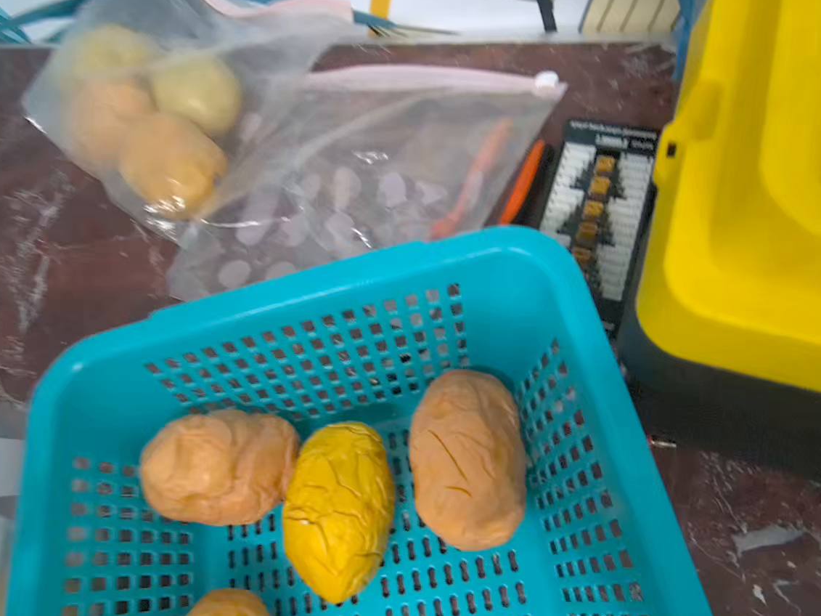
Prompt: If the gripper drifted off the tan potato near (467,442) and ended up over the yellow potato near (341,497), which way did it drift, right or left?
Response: left

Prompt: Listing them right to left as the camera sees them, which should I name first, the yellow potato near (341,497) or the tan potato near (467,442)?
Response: the tan potato

